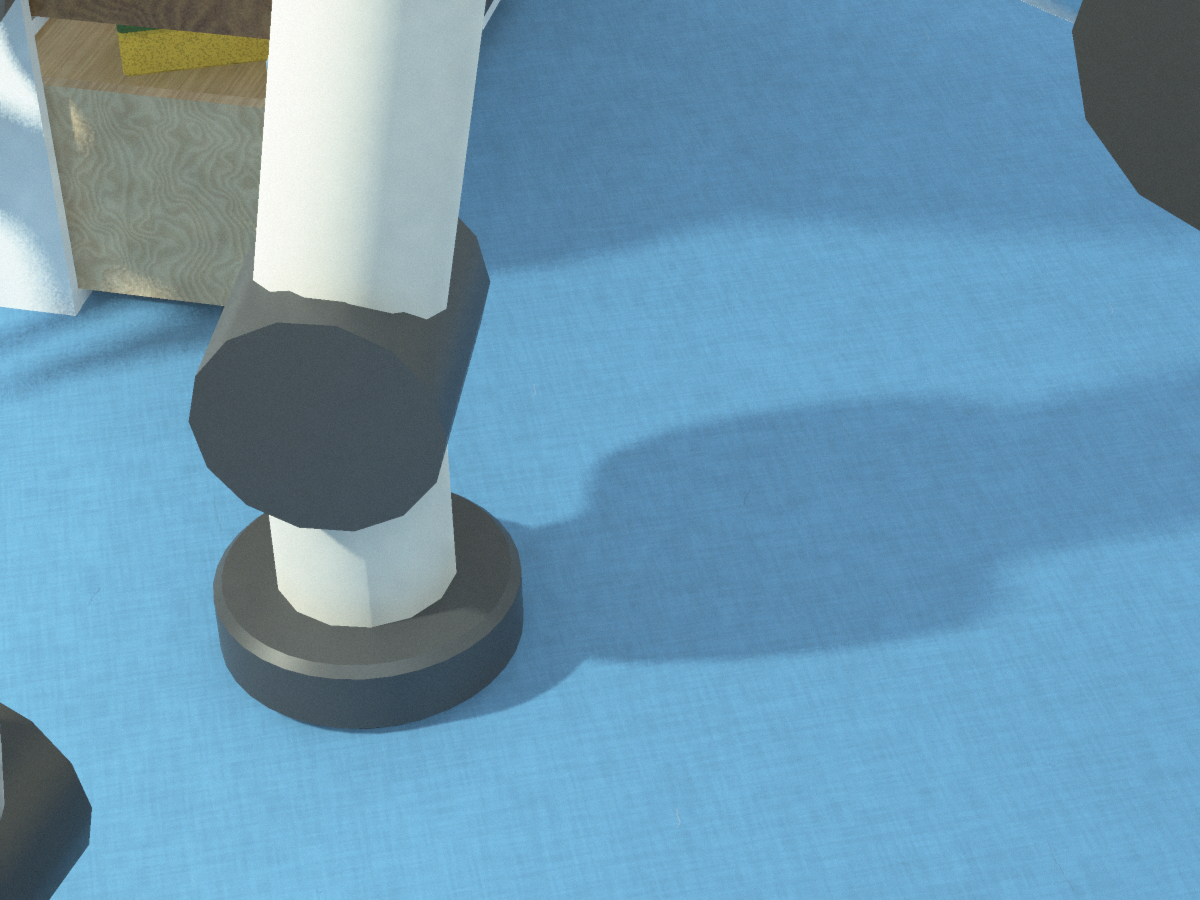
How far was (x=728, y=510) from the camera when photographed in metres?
1.145

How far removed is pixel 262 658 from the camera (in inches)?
40.35

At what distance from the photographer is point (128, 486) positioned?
1168 mm

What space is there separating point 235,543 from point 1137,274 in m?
0.497

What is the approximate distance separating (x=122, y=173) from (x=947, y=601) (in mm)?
456

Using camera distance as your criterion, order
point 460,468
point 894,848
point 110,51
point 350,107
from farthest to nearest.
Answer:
point 110,51
point 460,468
point 894,848
point 350,107

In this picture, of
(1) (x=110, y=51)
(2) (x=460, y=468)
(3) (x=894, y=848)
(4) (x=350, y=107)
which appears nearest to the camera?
(4) (x=350, y=107)

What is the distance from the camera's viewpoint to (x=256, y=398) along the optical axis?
3.109ft

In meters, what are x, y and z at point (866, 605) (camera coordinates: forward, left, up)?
(1.091, -0.115, -0.067)

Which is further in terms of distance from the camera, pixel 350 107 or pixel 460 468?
pixel 460 468

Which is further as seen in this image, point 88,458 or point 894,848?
point 88,458

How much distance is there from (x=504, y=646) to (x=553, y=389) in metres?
0.204

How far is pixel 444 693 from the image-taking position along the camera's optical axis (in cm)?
103.2

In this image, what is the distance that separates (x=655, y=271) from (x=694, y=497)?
0.188 meters

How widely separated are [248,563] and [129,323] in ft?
0.826

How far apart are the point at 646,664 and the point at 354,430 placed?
18.6 cm

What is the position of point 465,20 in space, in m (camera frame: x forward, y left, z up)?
(0.881, 0.047, 0.149)

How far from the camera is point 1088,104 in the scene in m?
0.515

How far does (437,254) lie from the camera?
942mm

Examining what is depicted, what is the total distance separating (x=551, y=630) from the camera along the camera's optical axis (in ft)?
3.551

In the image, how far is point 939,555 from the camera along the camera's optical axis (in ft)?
3.665

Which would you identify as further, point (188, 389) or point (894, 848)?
point (188, 389)

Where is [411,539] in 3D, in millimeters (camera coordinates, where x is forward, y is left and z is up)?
(1016, 76, -36)
